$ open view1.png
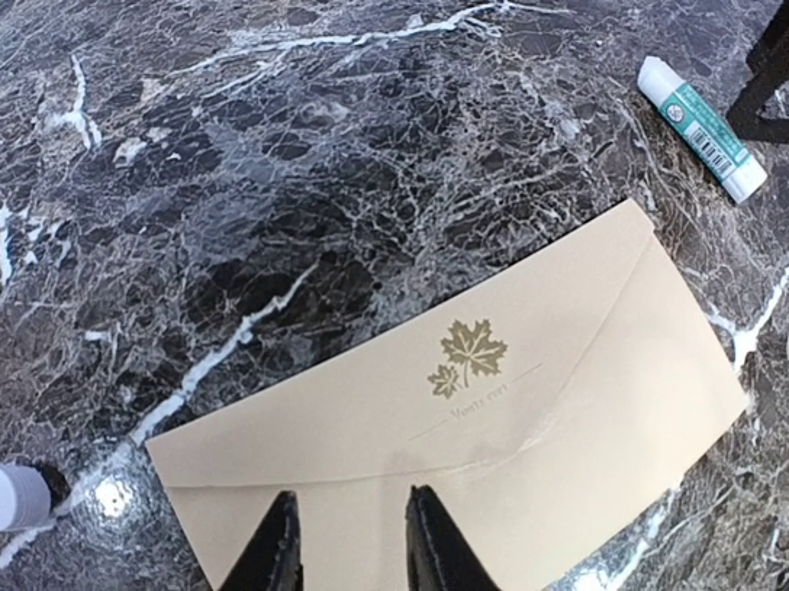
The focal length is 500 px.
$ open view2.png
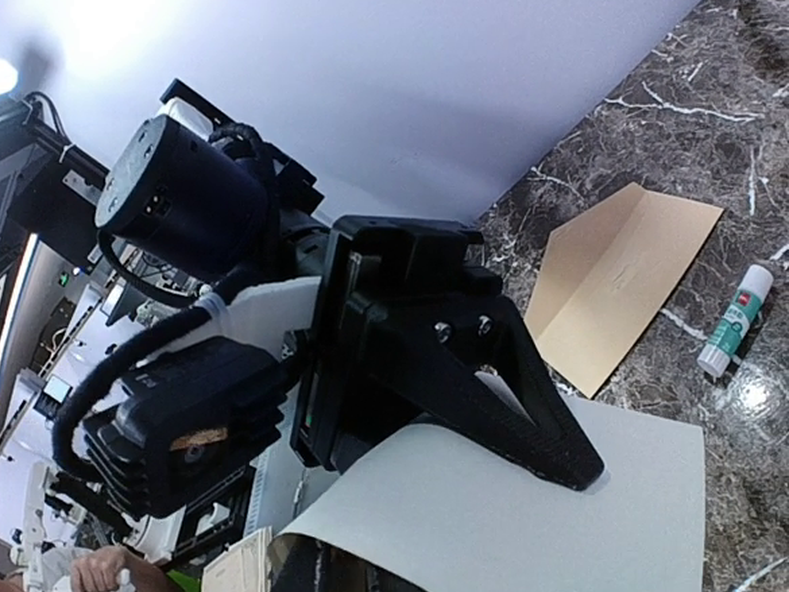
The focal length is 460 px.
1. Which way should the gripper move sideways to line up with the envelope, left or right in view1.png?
right
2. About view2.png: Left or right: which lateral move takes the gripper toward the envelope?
right
